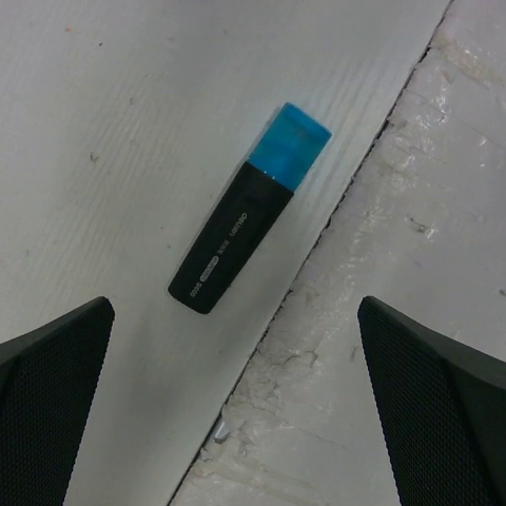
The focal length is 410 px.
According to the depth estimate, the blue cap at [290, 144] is 18.2 centimetres from the camera.
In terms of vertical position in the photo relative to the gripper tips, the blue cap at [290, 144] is further up.
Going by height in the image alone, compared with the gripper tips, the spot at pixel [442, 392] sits lower.
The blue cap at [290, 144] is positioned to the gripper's right.
